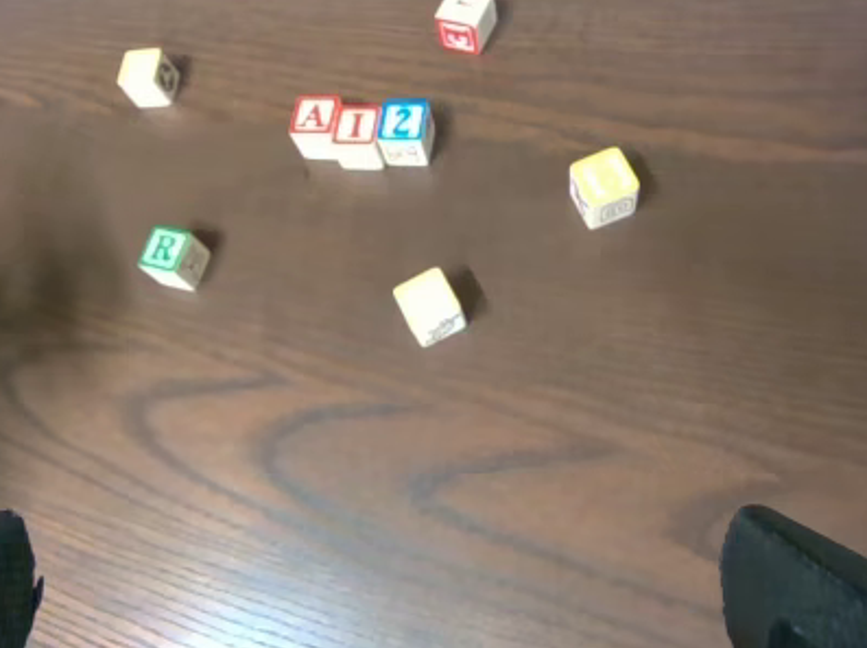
### How far to go forward till I'm level with the cube seen at (603, 186) in centimetres? Format: JSON
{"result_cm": 31.7}

### How far are the fingers' ends from the red-and-white block seen at (317, 108) in centimetres? Format: JSON
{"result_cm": 40.9}

### Left or right of the claw is the cube seen at (603, 186)? Format: JSON
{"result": "right"}

